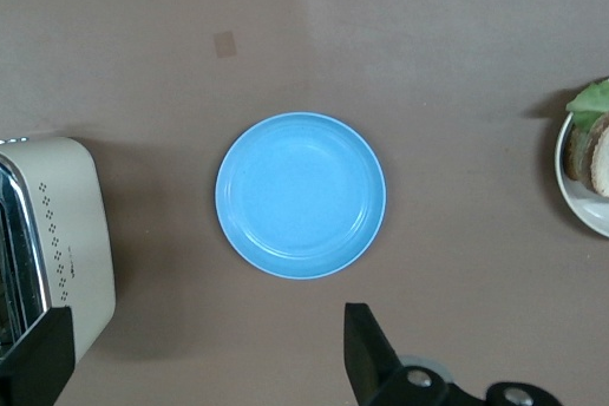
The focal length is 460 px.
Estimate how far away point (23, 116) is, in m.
0.574
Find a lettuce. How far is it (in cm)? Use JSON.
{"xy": [595, 100], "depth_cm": 48.7}
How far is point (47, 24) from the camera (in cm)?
56.4
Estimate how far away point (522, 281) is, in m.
0.552
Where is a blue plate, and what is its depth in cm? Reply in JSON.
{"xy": [301, 190], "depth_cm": 55.2}
